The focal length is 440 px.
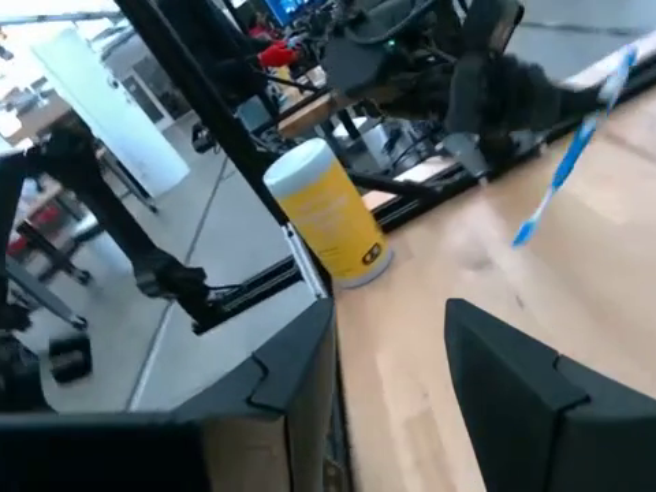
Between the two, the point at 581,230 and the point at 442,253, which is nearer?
the point at 581,230

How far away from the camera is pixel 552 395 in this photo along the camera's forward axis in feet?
0.200

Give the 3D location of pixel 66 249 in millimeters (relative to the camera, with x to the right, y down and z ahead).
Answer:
(-2751, 36, 4807)

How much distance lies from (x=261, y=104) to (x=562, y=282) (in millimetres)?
1760

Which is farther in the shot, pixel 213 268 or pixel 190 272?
pixel 213 268

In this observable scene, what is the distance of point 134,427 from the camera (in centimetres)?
3.5

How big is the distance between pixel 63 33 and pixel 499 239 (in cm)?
610.6

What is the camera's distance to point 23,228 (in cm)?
458.3

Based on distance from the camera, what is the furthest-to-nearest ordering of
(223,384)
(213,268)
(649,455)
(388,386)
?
(213,268), (388,386), (223,384), (649,455)

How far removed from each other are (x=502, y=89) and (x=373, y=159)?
2627 millimetres

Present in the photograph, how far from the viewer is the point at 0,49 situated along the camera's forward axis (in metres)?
5.088

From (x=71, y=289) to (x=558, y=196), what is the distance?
17.141 feet

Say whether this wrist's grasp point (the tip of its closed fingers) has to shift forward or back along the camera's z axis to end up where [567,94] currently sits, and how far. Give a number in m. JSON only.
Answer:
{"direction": "forward", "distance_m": 0.236}

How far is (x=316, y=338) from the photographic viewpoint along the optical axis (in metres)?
0.080

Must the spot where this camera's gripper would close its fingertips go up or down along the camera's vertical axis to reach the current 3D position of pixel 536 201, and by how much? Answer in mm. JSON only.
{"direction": "up", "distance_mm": 81}

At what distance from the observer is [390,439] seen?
0.454 metres

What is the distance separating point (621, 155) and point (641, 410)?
661 millimetres

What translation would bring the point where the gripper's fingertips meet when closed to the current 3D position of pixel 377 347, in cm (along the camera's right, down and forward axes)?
(4.8, 11.3, 46.0)

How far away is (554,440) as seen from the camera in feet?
0.194

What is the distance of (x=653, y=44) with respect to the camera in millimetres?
735

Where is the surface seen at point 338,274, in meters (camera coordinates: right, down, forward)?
(0.018, 0.044, 0.693)

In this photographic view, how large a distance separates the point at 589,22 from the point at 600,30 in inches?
11.64

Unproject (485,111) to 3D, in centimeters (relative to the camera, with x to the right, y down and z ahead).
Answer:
(12.3, -10.5, 33.5)

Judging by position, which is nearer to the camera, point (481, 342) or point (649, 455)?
point (649, 455)

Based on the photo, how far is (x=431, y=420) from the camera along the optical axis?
443mm

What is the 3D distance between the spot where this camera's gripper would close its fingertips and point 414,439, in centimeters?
38.0

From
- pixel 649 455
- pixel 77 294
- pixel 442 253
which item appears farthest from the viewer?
pixel 77 294
